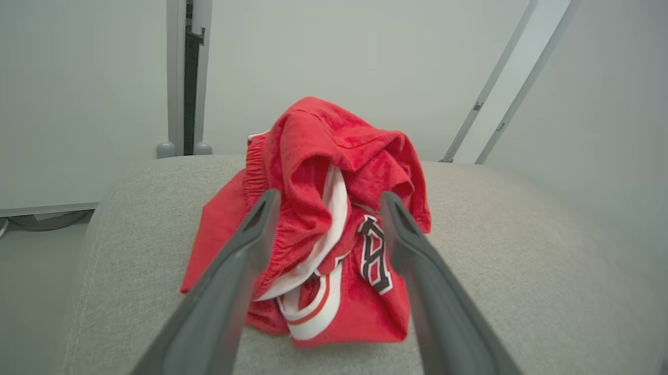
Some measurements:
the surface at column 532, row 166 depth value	935 mm
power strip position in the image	can't see any power strip
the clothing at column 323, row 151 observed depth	152 mm
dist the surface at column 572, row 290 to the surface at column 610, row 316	60 mm
